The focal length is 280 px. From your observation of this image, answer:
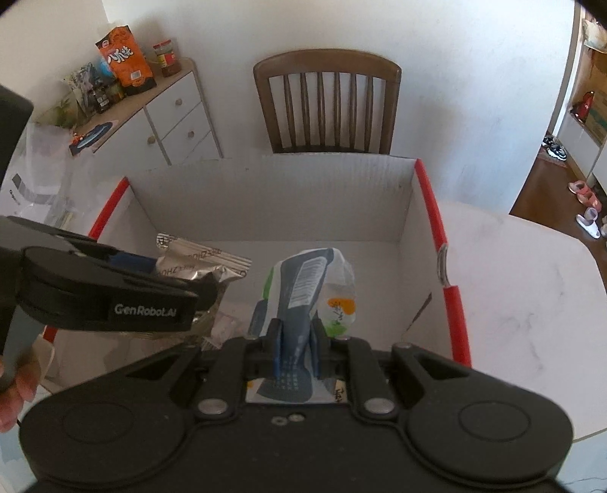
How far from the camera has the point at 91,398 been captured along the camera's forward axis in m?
0.05

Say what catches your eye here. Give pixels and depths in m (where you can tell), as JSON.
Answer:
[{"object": "white cabinet", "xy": [170, 121], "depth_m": 0.776}, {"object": "box", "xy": [273, 197], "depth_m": 0.257}, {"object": "foil packet", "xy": [205, 258]}, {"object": "white marble table", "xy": [523, 288], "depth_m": 0.240}]

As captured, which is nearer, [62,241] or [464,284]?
[62,241]

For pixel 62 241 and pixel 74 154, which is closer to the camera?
pixel 62 241

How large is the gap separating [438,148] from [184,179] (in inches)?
37.41

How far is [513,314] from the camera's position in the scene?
0.23 metres

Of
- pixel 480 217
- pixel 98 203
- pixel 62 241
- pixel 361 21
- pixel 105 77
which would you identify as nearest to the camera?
pixel 62 241

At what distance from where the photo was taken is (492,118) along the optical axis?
70.8 centimetres

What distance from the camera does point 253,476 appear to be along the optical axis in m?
0.04

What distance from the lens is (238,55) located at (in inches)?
30.05

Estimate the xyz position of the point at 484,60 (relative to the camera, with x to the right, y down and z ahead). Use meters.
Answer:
(0.576, -0.609, 0.557)

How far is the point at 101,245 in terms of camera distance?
17.2 centimetres

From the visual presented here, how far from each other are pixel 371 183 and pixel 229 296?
17.2cm

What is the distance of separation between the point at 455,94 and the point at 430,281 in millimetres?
871

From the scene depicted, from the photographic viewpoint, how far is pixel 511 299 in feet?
0.77

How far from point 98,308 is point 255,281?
0.653 ft

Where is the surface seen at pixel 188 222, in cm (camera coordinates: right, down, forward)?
(-11.9, -4.0, 29.5)

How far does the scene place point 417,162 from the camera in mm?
203
